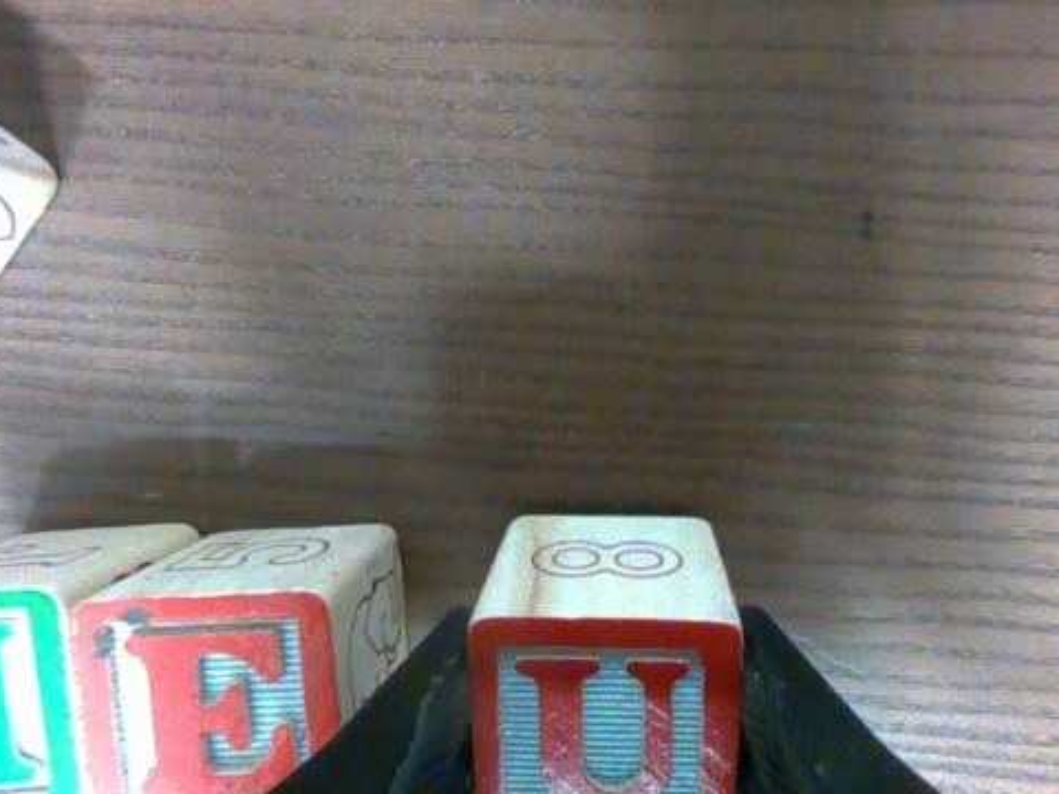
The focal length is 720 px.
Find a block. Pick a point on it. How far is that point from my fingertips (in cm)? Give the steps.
Where the fingertips would meet: pixel (584, 650), depth ≈ 9.5 cm
Block: pixel (603, 625), depth ≈ 7.4 cm
Ahead = object depth - fingertip depth = 7.4 - 9.5 = -2.1 cm
Right of the fingertips ≈ 0.2 cm
Down from the fingertips ≈ -1.0 cm
Distance = √(ahead² + right² + down²) = √((-2.1)² + 0.2² + (-1.0)²) = 2.3 cm
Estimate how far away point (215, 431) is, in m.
0.110
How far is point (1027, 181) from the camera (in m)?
0.106
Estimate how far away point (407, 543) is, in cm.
11.1
